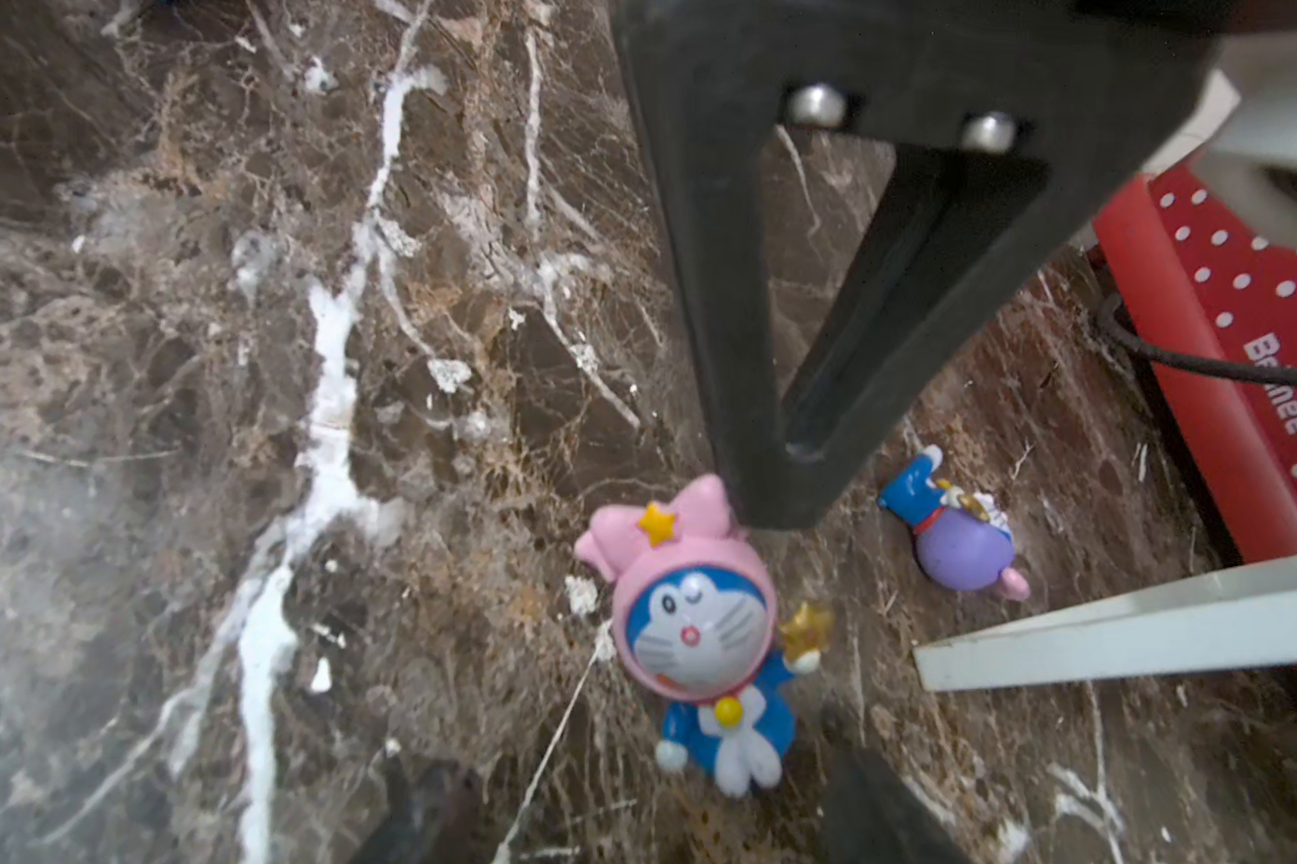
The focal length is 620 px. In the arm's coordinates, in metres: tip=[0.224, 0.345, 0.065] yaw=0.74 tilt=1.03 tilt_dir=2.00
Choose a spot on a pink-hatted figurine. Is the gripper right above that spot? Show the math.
Pink-hatted figurine: at (696, 620)
Going straight down, the gripper lands at: (548, 784)
Error right in the image ≈ 0.004 m
Error up in the image ≈ 0.022 m
Image right, in the arm's axes = (cos(yaw), sin(yaw)) = (cos(0.74), sin(0.74)) = (0.738, 0.674)
Image up, in the arm's axes = (-sin(yaw), cos(yaw)) = (-0.674, 0.738)
Move = error right × image right + error up × image up = 0.004 × (0.738, 0.674) + 0.022 × (-0.674, 0.738) = (-0.012, 0.019) m
Goal = tip + move = (0.224, 0.345) + (-0.012, 0.019) = (0.212, 0.364) m
Length of the move = √((-0.012)² + 0.019²) = 0.022 m
Lined up (within 0.02 m)? 0.022 ≥ 0.02, so no
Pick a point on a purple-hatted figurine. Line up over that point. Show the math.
Purple-hatted figurine: at (957, 541)
Going straight down, the gripper lands at: (548, 784)
Error right in the image ≈ 0.117 m
Error up in the image ≈ 0.063 m
Image right, in the arm's axes = (cos(yaw), sin(yaw)) = (cos(0.74), sin(0.74)) = (0.738, 0.674)
Image up, in the arm's axes = (-sin(yaw), cos(yaw)) = (-0.674, 0.738)
Move = error right × image right + error up × image up = 0.117 × (0.738, 0.674) + 0.063 × (-0.674, 0.738) = (0.044, 0.125) m
Goal = tip + move = (0.224, 0.345) + (0.044, 0.125) = (0.268, 0.470) m
Length of the move = √(0.044² + 0.125²) = 0.133 m
Lined up to begin with (within 0.02 m)? 0.133 ≥ 0.02, so no
